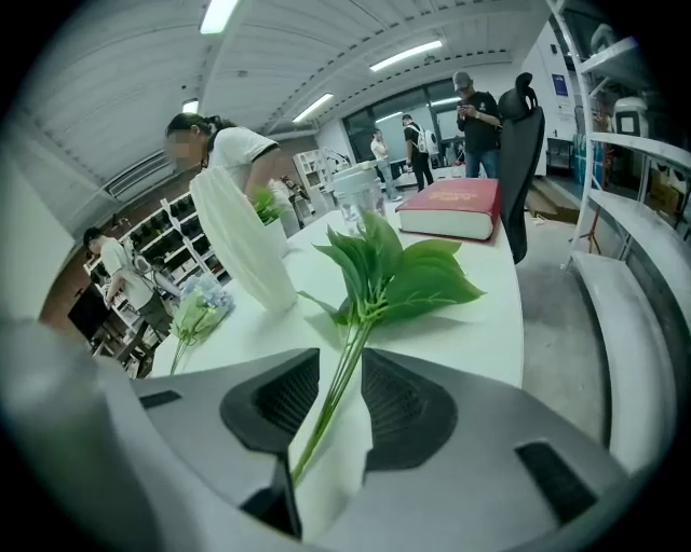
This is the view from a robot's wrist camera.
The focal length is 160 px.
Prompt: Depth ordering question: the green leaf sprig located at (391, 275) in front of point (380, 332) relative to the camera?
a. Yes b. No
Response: a. Yes

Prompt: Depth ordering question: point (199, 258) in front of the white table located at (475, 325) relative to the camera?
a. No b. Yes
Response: a. No

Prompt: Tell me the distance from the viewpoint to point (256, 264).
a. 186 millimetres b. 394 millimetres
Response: a. 186 millimetres

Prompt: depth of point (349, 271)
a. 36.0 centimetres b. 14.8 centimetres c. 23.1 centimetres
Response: b. 14.8 centimetres

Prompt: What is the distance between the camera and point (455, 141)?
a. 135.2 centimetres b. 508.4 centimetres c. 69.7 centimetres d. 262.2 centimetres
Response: d. 262.2 centimetres

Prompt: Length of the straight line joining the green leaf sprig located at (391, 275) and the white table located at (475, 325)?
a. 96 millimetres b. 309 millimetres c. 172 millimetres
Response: a. 96 millimetres

